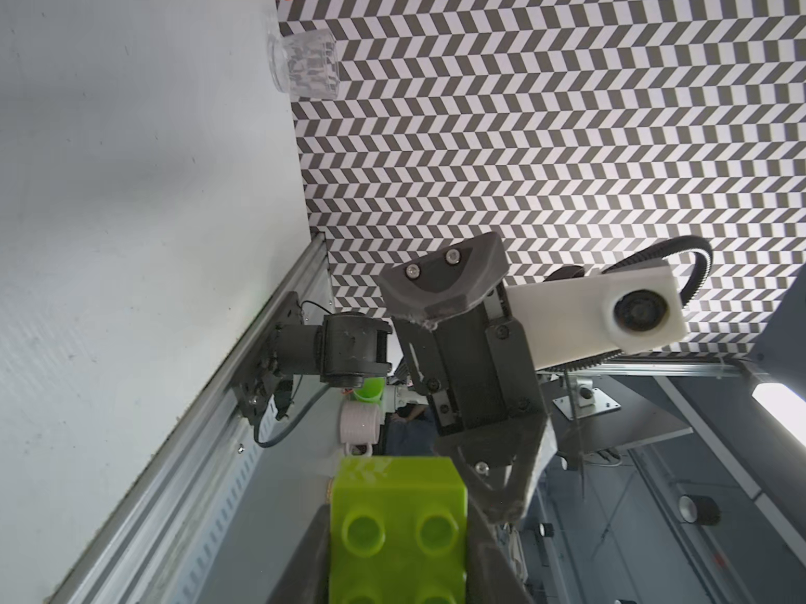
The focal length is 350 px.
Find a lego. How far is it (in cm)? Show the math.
Location: (399, 498)
Edge pixels: (330, 530), (466, 530)
Size in the image = 466 - 330 = 136 px
True size ≈ 2.9 cm
Depth = focal length · true size / size in the image = 350 · 2.9 / 136 = 7.5 cm
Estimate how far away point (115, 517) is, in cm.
24.0
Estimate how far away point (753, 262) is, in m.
0.63
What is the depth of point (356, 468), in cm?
8.1
